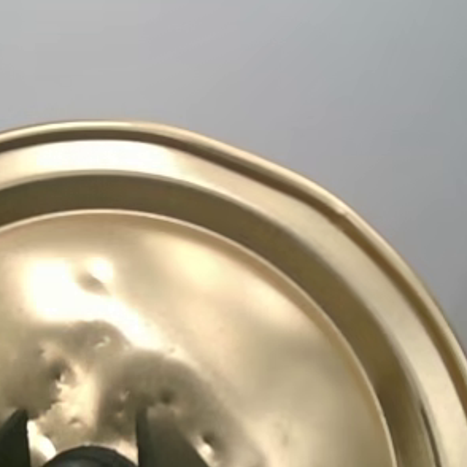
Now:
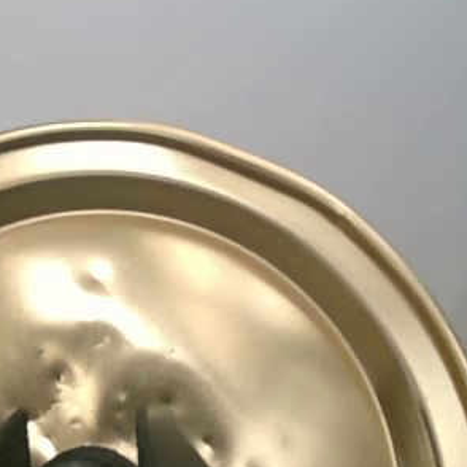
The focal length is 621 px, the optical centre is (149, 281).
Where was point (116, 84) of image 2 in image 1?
[114, 82]
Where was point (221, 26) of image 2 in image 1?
[219, 23]
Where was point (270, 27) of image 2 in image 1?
[269, 24]
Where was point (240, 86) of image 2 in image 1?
[238, 83]
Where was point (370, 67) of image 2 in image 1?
[369, 64]
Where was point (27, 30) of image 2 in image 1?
[25, 28]
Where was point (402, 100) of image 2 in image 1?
[401, 98]
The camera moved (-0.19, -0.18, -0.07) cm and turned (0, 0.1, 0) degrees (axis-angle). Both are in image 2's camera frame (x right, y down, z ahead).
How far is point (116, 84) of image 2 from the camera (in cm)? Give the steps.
In image 1: (114, 82)
Lens distortion: small
Without the rotation = (114, 82) rotated by (0, -0.1, 0) degrees = (113, 82)
Shift in x = 113 - 116 = -3 px, too small to triangulate
Depth ≈ 39.3 cm
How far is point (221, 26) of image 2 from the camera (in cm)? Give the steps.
In image 1: (219, 23)
Lens distortion: small
Without the rotation = (219, 23) rotated by (0, -0.1, 0) degrees = (218, 23)
Shift in x = 218 - 221 = -3 px, too small to triangulate
Depth ≈ 39.4 cm
